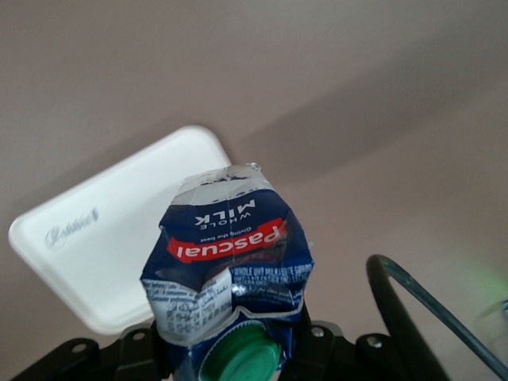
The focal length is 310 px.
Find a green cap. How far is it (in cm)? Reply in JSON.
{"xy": [246, 355], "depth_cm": 10.9}
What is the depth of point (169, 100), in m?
0.366
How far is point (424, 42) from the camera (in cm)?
36.3
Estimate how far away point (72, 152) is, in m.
0.378
